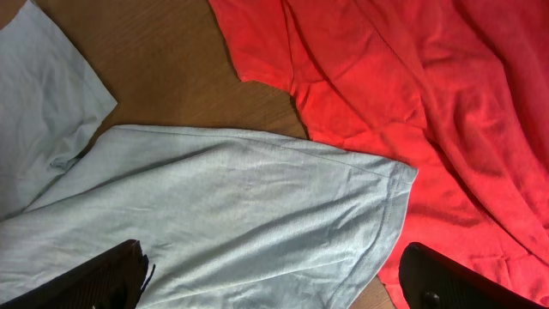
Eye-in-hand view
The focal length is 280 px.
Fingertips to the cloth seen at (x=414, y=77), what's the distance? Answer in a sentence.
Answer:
That's about 266 mm.
